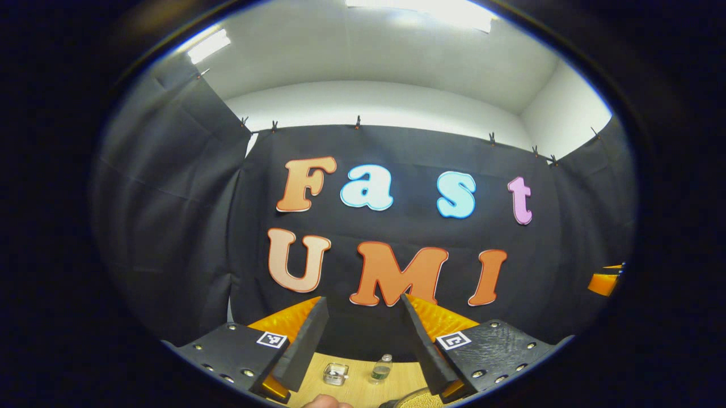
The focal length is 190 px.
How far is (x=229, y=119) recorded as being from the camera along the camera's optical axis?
781 mm

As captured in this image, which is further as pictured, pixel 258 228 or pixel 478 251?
pixel 258 228

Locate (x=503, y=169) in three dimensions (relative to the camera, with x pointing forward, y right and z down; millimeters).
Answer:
(671, 686, -208)

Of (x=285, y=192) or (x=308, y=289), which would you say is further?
(x=285, y=192)

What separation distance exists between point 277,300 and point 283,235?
361 millimetres

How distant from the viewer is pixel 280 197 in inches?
33.80

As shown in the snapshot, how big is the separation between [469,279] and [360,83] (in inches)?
74.71

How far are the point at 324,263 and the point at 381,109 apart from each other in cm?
126.4

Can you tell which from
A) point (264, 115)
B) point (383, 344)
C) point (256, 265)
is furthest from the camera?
point (264, 115)

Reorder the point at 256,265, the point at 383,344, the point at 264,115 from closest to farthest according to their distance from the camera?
the point at 383,344, the point at 256,265, the point at 264,115

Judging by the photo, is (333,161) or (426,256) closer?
(426,256)

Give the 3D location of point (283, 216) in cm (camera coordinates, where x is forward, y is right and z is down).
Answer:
(82.5, -38.3, 5.2)

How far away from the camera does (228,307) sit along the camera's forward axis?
2.009 ft

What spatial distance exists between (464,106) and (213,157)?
1.904m

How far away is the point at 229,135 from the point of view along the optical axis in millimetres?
835

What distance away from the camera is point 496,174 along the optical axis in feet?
2.236

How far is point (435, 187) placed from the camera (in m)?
0.742

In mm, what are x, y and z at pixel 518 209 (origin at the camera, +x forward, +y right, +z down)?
(595, 706, 14)

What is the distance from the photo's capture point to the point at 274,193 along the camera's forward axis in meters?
0.867

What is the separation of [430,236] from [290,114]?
148.3 centimetres

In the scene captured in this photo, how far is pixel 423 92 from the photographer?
1.256 metres

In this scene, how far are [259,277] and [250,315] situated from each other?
0.873ft

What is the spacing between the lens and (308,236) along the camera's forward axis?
0.757 metres
